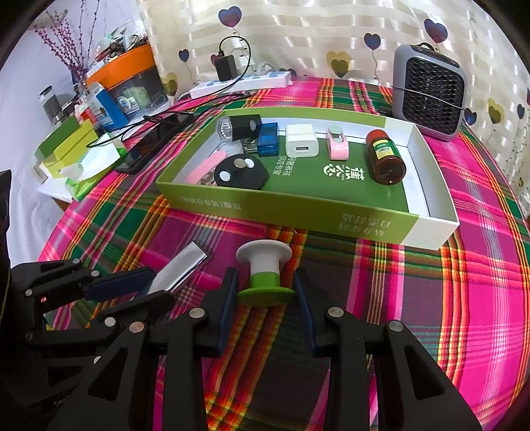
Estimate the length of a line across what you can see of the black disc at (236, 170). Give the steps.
Actual span: about 4.7 cm
Endpoints: (215, 168), (268, 173)
Span in the image = sqrt((268 - 215)^2 + (173 - 168)^2) = 53 px
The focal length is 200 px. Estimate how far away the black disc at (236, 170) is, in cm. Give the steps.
Depth = focal length * actual span / span in the image = 200 * 4.7 / 53 = 17.7 cm
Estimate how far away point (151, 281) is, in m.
0.13
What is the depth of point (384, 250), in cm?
12.6
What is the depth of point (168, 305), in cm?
11.8
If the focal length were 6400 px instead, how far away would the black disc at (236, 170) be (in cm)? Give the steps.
Depth = focal length * actual span / span in the image = 6400 * 4.7 / 53 = 567.5 cm
